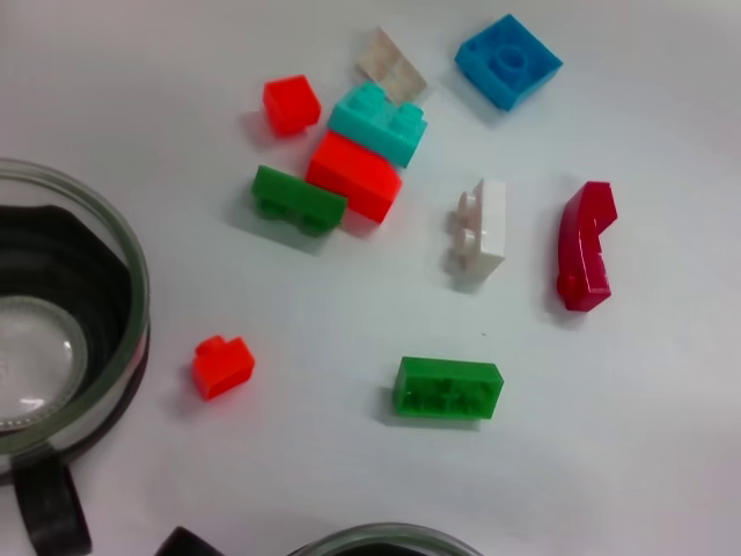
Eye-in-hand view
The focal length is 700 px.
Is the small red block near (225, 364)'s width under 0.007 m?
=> No.
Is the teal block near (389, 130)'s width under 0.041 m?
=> Yes.
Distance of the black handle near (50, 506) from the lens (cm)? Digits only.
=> 15.9
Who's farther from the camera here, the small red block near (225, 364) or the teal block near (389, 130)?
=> teal block
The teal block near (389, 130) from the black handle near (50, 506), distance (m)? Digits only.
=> 0.153
